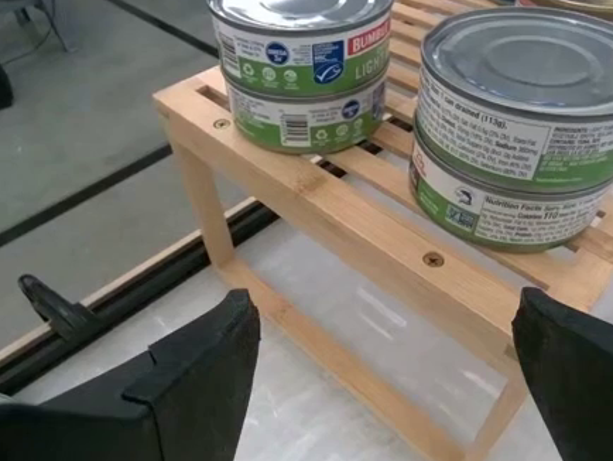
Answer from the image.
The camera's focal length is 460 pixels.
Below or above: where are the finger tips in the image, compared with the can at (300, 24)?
Below.

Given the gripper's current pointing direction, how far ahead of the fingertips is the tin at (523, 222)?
2.6 in.

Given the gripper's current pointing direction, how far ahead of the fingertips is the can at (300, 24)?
4.3 in.

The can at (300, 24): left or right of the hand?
Left.

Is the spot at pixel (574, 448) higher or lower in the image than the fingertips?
Lower.

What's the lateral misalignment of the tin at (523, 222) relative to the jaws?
Right 2.2 in.

